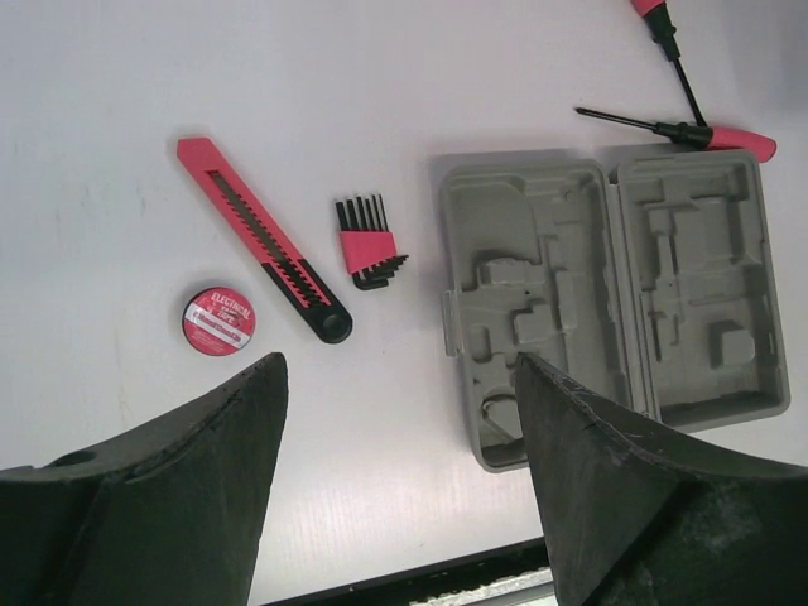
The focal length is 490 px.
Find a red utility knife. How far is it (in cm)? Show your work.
Location: (229, 192)
Opposite edges: (185, 139), (344, 338)
Size in pixels = sqrt((344 - 185)^2 + (338 - 139)^2) = 255 px
True size ≈ 15.9 cm
Depth = focal length * true size / size in pixels = 490 * 15.9 / 255 = 30.6 cm
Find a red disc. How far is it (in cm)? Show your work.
Location: (220, 318)
Opposite edges: (183, 321), (254, 321)
Size in pixels = 254 - 183 = 71 px
True size ≈ 4.2 cm
Depth = focal length * true size / size in pixels = 490 * 4.2 / 71 = 29.0 cm
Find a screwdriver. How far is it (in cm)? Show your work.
Location: (702, 138)
Opposite edges: (576, 108), (776, 151)
Size in pixels = sqrt((776 - 576)^2 + (151 - 108)^2) = 205 px
True size ≈ 16.2 cm
Depth = focal length * true size / size in pixels = 490 * 16.2 / 205 = 38.7 cm
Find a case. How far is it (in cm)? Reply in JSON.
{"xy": [633, 278], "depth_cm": 34.7}
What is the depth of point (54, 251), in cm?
29.3
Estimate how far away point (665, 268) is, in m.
0.357
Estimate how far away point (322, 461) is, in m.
0.320
